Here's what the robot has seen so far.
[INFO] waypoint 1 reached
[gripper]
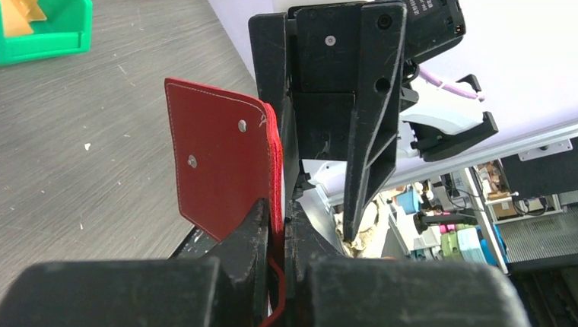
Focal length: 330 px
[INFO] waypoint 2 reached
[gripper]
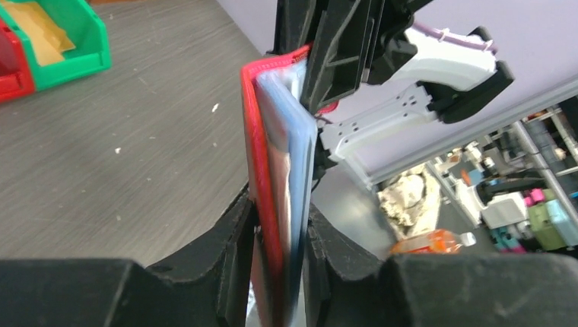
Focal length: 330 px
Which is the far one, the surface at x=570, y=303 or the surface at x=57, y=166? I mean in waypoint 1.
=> surface at x=570, y=303
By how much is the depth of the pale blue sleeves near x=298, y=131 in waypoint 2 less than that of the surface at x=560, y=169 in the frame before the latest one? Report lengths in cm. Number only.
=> 78.3
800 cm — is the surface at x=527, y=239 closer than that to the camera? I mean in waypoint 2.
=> yes
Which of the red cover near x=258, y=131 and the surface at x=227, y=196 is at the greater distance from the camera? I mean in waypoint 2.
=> surface at x=227, y=196
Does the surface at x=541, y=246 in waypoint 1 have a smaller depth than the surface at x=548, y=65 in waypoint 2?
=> no
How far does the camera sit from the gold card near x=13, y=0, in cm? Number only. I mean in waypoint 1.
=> 38.5
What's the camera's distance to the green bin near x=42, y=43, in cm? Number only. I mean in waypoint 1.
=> 37.1
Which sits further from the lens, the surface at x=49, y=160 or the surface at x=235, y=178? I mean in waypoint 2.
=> surface at x=235, y=178
